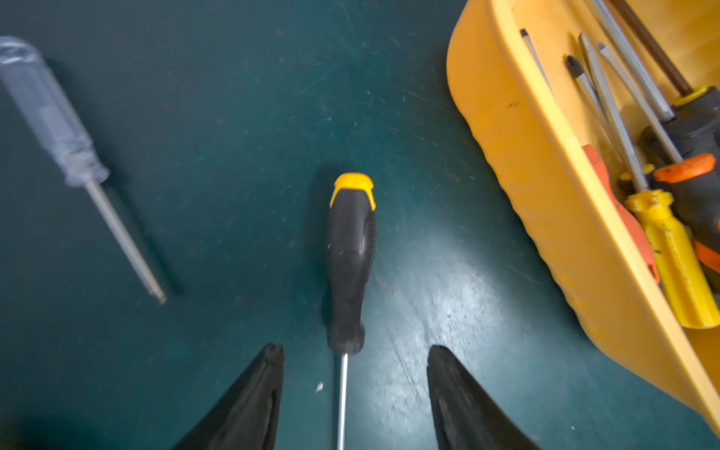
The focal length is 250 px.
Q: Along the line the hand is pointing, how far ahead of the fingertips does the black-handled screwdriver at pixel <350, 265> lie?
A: 4.0 centimeters
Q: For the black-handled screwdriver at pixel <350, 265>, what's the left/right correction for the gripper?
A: left by 0.3 centimeters
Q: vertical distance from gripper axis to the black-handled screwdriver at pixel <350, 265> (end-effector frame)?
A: up by 1.2 centimeters
